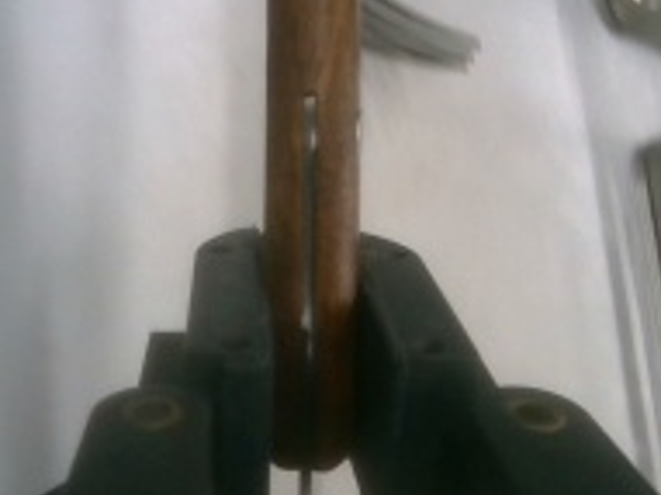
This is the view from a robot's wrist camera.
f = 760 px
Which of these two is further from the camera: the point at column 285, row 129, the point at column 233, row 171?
The farther one is the point at column 233, row 171.
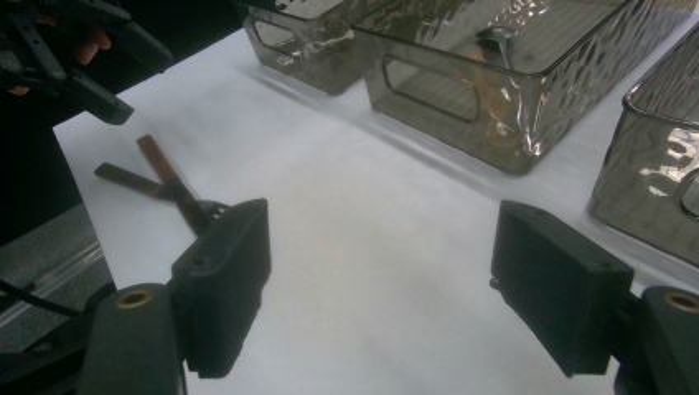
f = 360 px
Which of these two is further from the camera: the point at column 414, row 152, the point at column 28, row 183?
The farther one is the point at column 28, row 183.
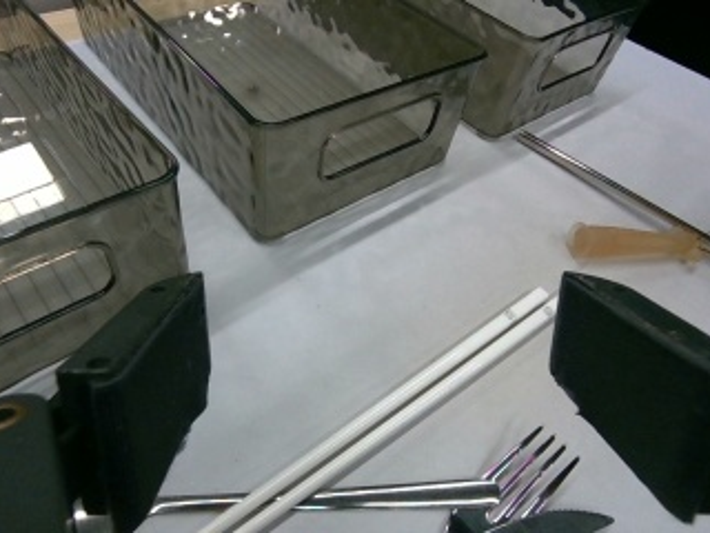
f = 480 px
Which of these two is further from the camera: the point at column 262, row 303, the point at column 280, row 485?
The farther one is the point at column 262, row 303.
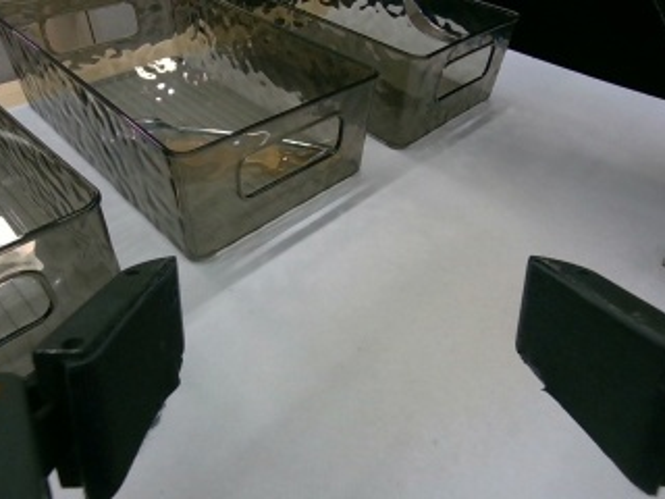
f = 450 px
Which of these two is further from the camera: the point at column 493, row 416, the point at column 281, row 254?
The farther one is the point at column 281, row 254.
